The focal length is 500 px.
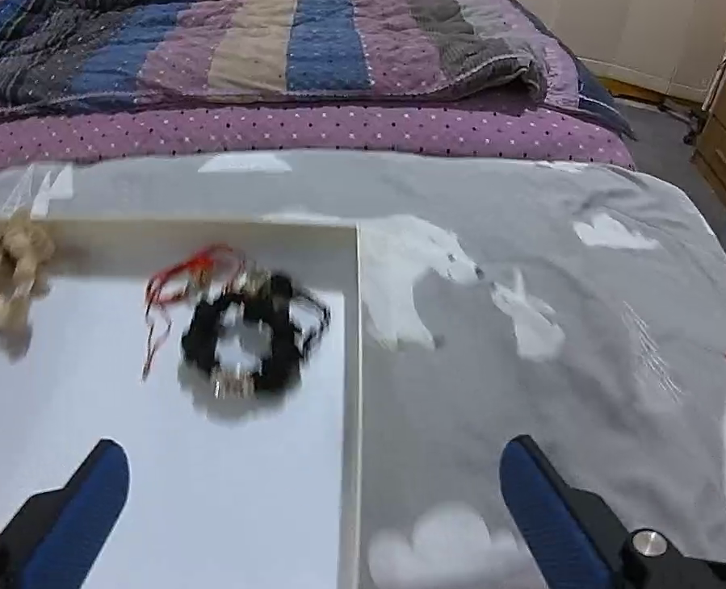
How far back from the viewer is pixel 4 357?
0.242 meters

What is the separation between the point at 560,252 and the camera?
0.334 metres

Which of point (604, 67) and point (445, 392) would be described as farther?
point (604, 67)

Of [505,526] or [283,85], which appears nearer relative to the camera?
[505,526]

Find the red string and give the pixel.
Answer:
[181,277]

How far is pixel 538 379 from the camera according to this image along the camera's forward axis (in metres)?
0.270

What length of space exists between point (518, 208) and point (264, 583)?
0.303 metres

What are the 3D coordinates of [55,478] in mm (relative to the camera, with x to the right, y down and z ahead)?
(-155, 95, 205)

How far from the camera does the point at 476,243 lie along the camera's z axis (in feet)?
1.087

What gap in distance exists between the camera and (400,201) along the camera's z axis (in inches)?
13.95

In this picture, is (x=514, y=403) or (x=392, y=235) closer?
(x=514, y=403)

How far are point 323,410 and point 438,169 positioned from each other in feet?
0.735

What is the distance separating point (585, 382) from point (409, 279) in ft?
0.413

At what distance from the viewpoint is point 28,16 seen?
1.142 meters

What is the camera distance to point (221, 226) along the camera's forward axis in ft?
0.937

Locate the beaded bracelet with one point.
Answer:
(246, 343)

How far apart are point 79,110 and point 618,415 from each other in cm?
108.3

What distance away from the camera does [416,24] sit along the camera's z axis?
1.118m

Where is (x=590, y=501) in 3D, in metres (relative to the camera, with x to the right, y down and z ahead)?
(0.046, 0.040, 0.085)

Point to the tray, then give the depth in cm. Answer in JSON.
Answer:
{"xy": [228, 536], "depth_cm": 20.4}
